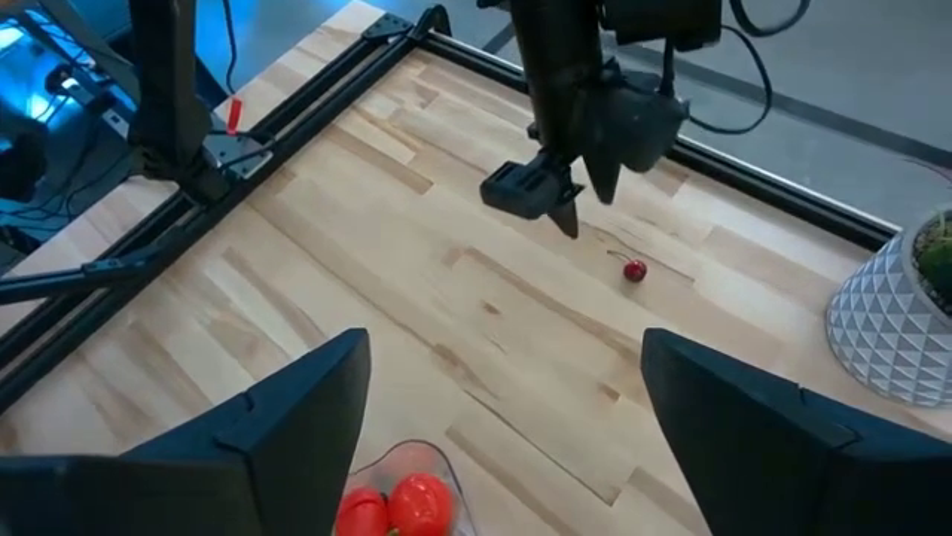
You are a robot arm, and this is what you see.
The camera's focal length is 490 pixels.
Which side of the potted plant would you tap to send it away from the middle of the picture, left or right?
Left.

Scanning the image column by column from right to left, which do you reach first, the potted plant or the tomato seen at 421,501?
The potted plant.

